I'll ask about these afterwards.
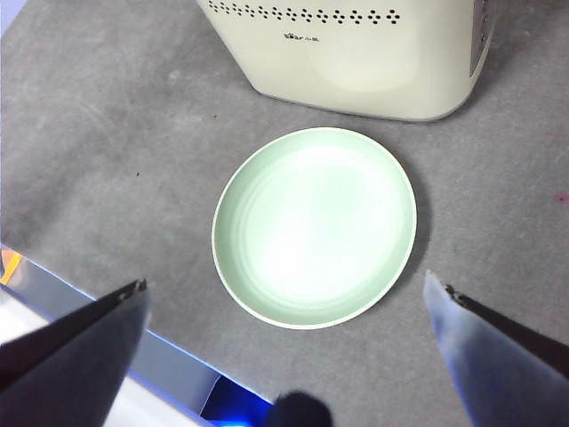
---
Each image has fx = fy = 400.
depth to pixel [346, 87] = 37.4 cm
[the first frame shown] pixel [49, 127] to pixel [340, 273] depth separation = 22.9 cm
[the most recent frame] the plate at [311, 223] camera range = 39.8 cm
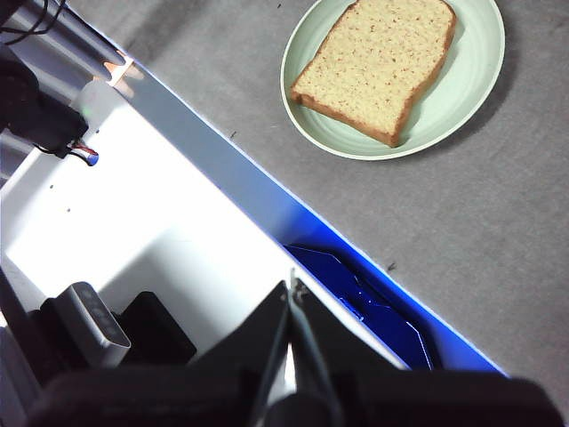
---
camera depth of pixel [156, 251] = 43.0 cm
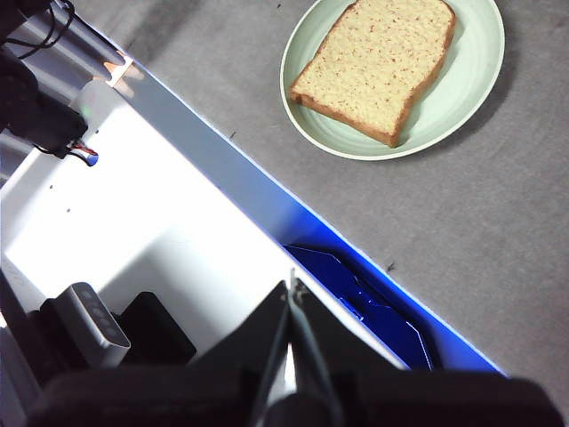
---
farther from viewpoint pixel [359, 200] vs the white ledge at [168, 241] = the white ledge at [168, 241]
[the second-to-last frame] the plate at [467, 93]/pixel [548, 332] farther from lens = the plate at [467, 93]
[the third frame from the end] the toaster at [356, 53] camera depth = 32.3 cm
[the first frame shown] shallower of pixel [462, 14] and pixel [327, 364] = pixel [462, 14]
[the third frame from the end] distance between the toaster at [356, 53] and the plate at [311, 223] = 16.1 cm
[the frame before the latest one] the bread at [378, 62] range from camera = 36.7 cm
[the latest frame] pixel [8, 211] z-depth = 53.2 cm
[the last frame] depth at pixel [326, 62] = 38.5 cm
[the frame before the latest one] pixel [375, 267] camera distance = 36.5 cm
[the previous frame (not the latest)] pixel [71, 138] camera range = 49.5 cm
